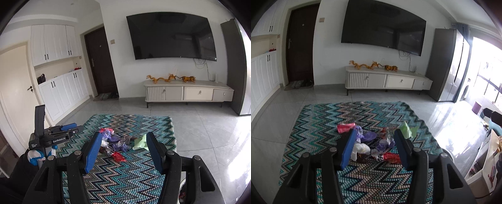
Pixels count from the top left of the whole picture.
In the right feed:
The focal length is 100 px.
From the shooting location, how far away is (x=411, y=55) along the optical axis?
1.710 m

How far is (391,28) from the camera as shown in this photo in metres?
1.256

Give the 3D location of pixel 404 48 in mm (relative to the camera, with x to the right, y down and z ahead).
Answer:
(554, -1085, 1541)

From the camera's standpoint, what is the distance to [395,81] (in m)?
1.622

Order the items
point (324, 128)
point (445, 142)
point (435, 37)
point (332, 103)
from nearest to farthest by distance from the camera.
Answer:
point (324, 128) < point (332, 103) < point (445, 142) < point (435, 37)

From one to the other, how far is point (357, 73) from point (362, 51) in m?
0.444

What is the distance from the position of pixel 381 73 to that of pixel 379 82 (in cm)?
16.3

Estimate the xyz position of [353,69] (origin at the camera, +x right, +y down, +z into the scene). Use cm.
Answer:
(-33.7, -54.8, 136.0)

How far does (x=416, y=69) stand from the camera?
74.50 inches

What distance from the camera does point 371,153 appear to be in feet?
0.899

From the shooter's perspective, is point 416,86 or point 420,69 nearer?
point 416,86

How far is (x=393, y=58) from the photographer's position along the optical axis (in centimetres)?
166.3

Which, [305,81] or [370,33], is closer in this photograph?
[370,33]

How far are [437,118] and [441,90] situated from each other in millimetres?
775

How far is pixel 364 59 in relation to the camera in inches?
59.60

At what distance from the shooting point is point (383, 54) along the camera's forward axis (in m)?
1.559

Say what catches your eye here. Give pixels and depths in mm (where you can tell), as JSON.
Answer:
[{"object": "green paper", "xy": [408, 131], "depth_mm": 323}, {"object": "low table", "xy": [486, 156]}, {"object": "TV cabinet", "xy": [387, 79], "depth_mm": 1563}, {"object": "zigzag rug", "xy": [360, 116], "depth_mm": 417}, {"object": "red wrapper", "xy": [345, 128], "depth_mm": 310}]

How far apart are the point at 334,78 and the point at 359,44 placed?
2.404 ft
